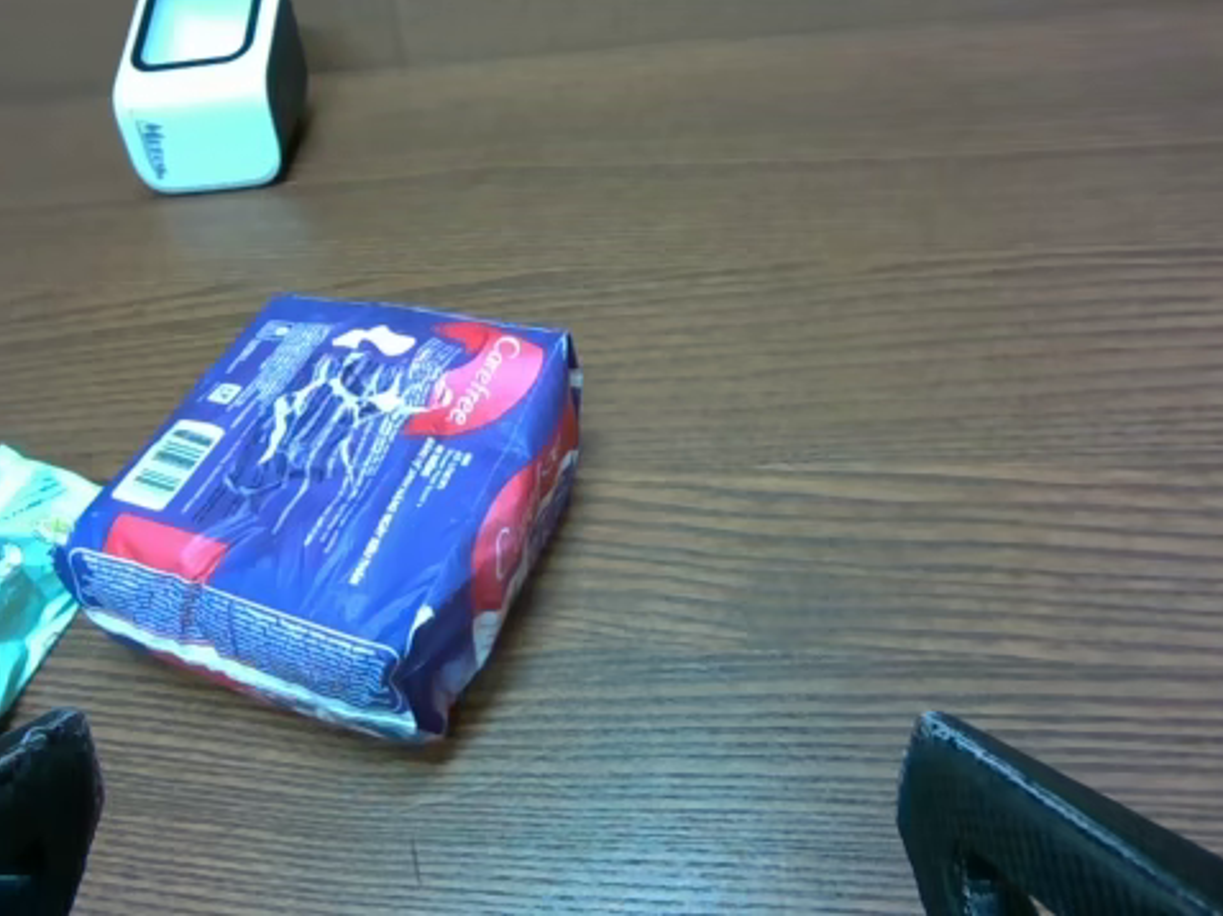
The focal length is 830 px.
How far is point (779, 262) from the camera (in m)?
0.366
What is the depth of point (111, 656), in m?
0.269
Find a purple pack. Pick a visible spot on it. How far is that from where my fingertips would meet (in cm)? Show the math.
Where the fingertips would meet: pixel (492, 756), depth ≈ 9.5 cm
Purple pack: pixel (300, 553), depth ≈ 21.5 cm
Forward = object depth - fingertip depth = 21.5 - 9.5 = 12.0 cm
Right of the fingertips ≈ -5.0 cm
Down from the fingertips ≈ -0.8 cm
Straight-line distance = sqrt(forward^2 + right^2 + down^2) = sqrt(12.0^2 + (-5.0)^2 + (-0.8)^2) = 13.0 cm
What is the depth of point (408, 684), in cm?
20.3
